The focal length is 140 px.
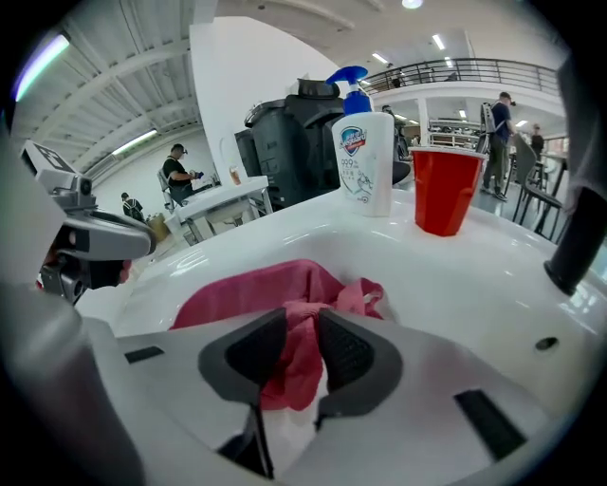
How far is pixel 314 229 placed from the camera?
173 mm

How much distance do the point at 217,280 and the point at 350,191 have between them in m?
0.181

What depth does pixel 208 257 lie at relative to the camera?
15.9 cm

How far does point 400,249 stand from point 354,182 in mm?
90

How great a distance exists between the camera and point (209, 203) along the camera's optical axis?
1.983 ft

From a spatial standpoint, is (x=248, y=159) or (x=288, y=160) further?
(x=248, y=159)

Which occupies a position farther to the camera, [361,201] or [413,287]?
[361,201]

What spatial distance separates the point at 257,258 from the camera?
0.498 ft

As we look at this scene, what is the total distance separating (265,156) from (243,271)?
1.273 meters

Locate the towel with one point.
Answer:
[285, 285]

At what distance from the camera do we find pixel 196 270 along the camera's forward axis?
0.145 m

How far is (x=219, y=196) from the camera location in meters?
0.618

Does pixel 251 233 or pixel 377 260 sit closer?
pixel 377 260

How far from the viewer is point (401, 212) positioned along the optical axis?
6.20 inches

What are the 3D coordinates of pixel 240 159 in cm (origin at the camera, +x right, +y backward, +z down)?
(-61.1, -118.9, -76.9)

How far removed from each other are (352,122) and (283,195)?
112.7 centimetres

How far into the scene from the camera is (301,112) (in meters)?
0.765

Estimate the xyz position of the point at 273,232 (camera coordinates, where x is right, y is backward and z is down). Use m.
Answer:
(-0.040, -0.183, -0.011)
